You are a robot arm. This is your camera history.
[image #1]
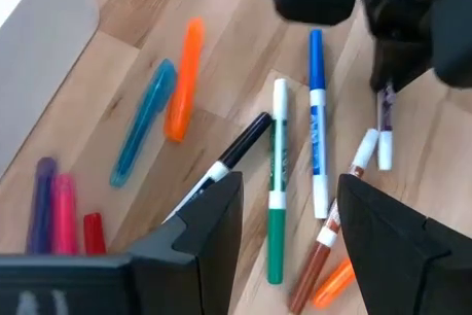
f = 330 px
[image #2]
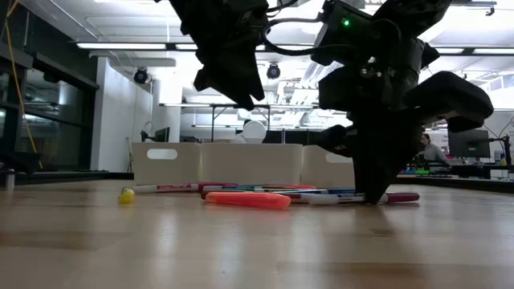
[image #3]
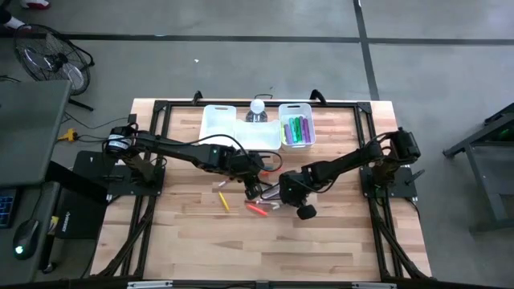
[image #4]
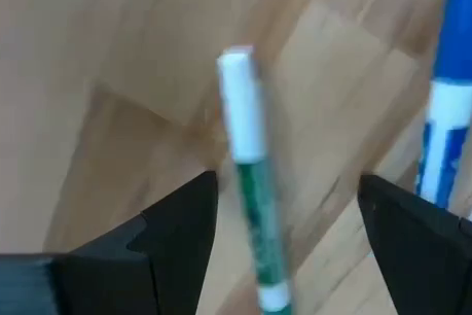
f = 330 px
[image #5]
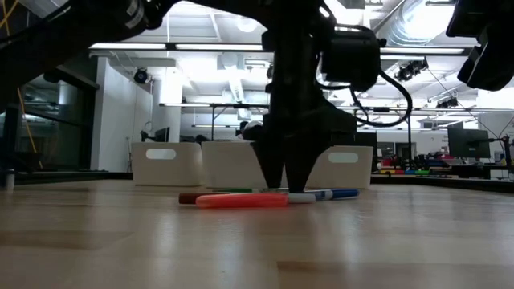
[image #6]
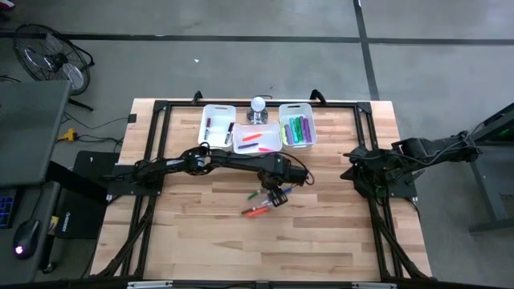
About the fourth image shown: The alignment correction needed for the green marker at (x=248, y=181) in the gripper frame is 1.5 cm left and 1.0 cm up.
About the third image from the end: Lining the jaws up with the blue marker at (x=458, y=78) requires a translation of 3.4 cm right and 4.1 cm up.
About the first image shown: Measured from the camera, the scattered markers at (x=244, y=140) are 22.3 cm away.
